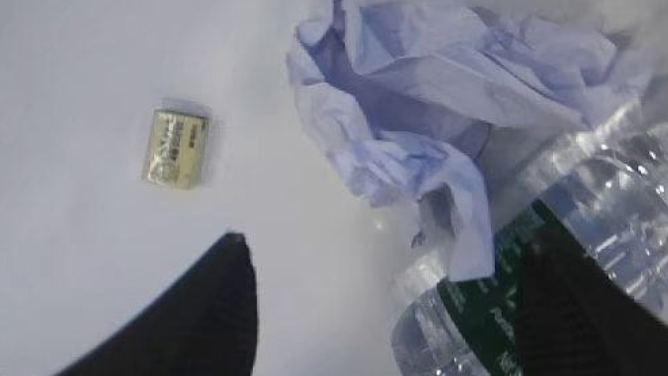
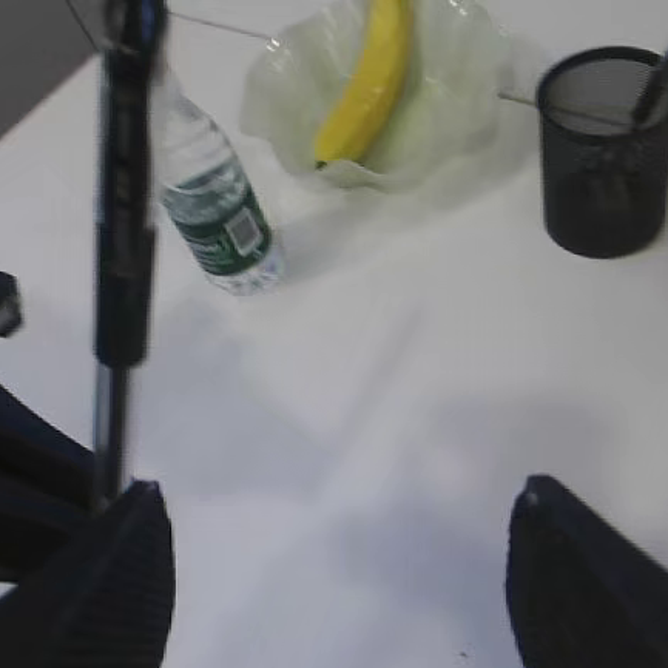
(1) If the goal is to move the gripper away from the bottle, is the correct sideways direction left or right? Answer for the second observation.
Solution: right
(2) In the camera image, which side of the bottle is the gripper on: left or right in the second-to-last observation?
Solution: left
